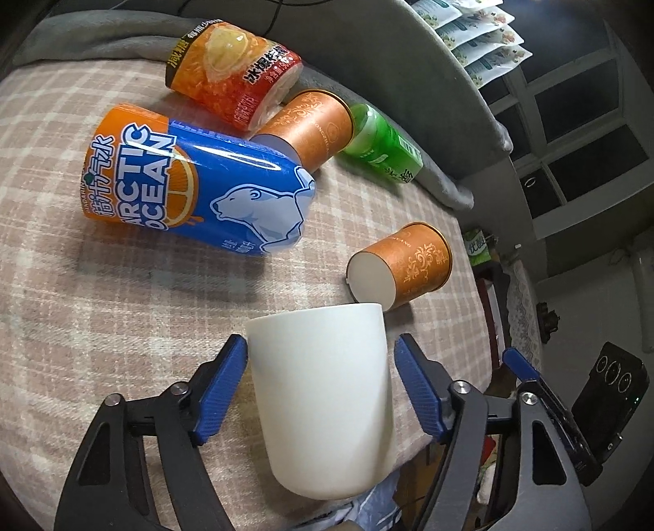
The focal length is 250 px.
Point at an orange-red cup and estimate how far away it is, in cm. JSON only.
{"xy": [407, 264], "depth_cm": 18.2}
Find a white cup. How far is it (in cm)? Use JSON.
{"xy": [319, 364], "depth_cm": 9.2}
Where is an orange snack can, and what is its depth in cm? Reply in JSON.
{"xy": [235, 72], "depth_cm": 12.6}
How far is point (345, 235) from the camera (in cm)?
23.2
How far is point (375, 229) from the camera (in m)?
0.268
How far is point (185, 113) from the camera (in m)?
0.157
